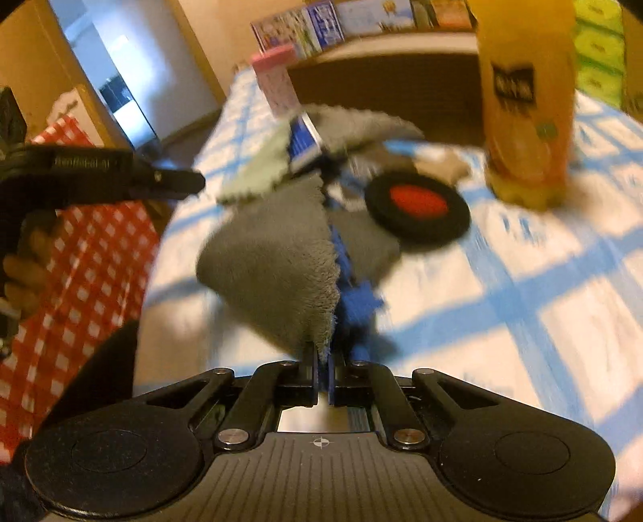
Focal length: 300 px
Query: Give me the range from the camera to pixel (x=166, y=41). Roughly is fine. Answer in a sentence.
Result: Seen from the camera, pixel (x=166, y=41) lies at a depth of 185 cm.
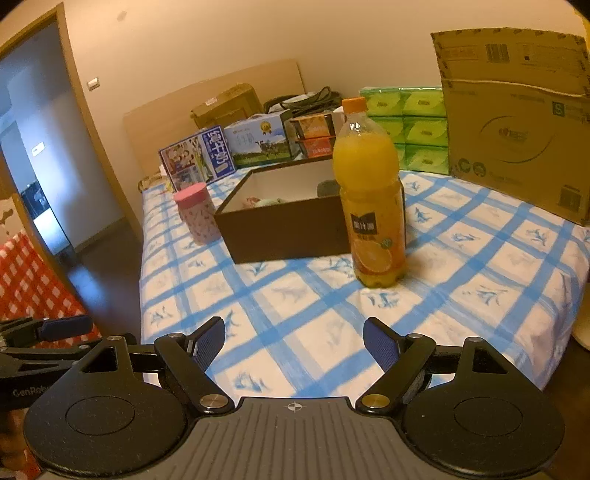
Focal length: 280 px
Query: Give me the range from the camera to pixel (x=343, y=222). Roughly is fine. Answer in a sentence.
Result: Seen from the camera, pixel (x=343, y=222) lies at a depth of 46 cm.
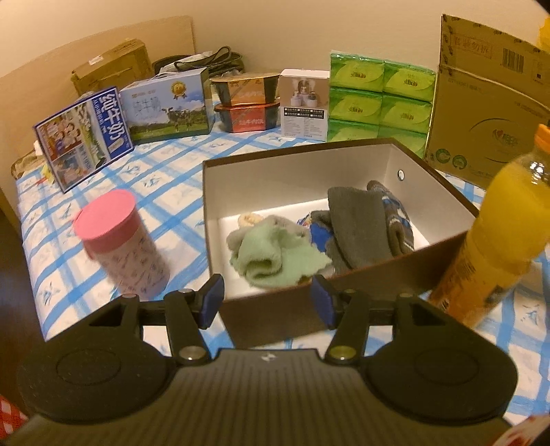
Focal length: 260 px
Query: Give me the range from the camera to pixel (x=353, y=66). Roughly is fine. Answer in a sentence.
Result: Seen from the camera, pixel (x=353, y=66) lies at a depth of 50 cm.
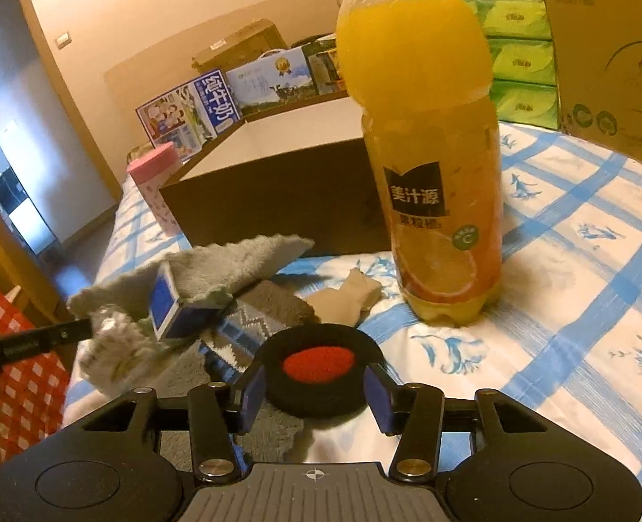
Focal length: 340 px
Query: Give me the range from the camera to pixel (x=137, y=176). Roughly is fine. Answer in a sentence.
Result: Seen from the camera, pixel (x=137, y=176) lies at a depth of 46 cm.
